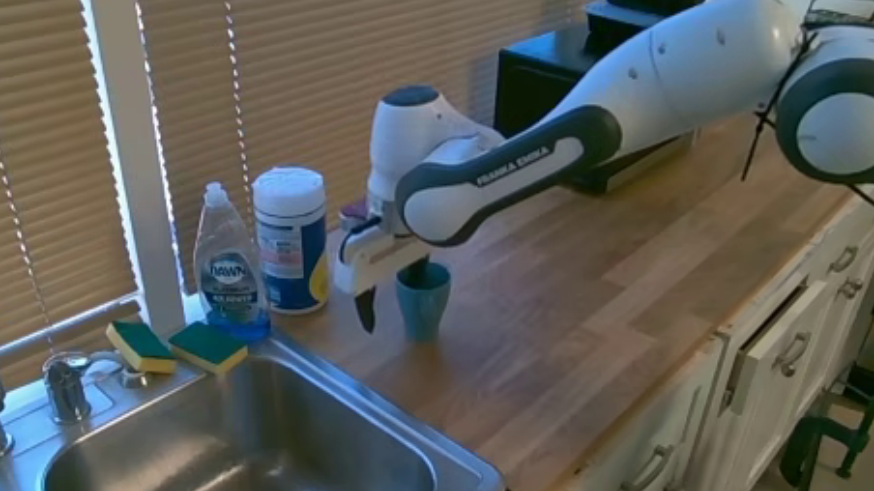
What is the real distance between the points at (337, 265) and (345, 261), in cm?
1.7
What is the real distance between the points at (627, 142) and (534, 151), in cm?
8.9
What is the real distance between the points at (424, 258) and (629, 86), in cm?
42.9
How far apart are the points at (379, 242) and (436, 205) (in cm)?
17.3
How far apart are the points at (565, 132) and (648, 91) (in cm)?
8.3
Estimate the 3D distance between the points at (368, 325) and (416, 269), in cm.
10.6
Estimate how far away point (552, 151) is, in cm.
76.5
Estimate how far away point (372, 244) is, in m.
0.98
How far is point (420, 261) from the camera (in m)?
1.10
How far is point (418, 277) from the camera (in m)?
1.12
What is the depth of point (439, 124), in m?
0.91
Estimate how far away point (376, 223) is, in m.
0.99
